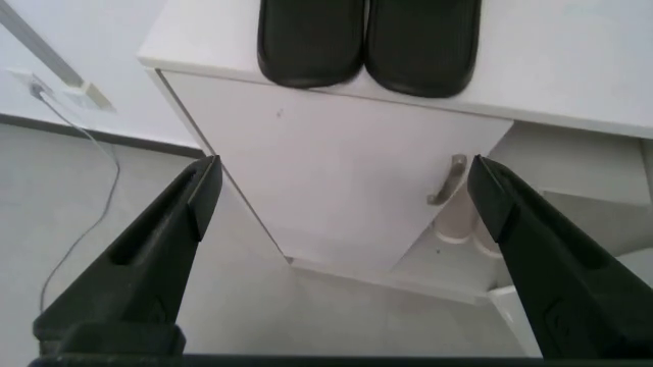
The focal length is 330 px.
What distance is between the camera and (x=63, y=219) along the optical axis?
35.64 inches

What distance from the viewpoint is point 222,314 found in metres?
0.78

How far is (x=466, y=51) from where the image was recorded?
22.5 centimetres

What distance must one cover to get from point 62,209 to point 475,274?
1.06 m

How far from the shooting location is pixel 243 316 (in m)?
0.77

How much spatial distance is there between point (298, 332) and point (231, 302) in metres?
0.17

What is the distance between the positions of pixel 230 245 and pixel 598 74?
78.7cm

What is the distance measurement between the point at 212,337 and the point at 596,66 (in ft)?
2.66

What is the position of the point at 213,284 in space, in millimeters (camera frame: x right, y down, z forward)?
(-269, 248, 805)

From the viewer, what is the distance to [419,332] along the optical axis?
728 millimetres

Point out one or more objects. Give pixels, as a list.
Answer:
- black slippers (368,37)

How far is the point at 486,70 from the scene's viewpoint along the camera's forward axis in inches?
9.26

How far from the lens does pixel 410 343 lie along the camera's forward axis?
722 millimetres

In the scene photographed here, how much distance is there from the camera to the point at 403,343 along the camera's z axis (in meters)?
0.72

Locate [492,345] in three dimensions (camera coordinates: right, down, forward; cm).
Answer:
(36.0, 35.1, 71.6)
